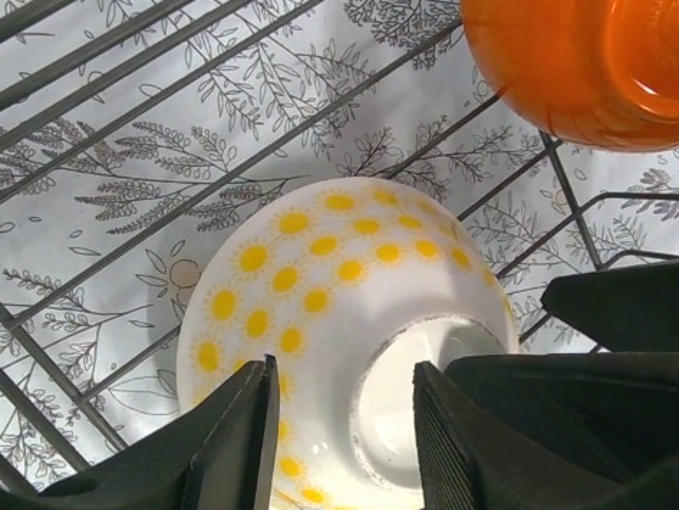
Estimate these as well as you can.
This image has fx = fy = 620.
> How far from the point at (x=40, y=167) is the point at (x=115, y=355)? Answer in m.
They're about 0.066m apart.
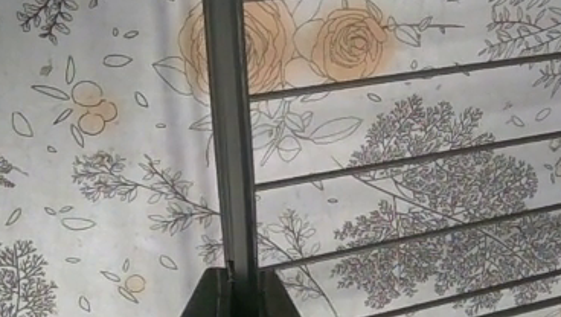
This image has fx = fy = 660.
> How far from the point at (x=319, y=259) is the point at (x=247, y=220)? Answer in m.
They're about 0.154m apart.
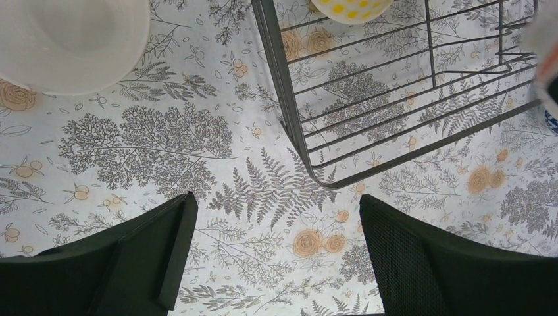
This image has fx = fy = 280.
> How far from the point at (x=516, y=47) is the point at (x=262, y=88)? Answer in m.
They're about 0.370m apart.
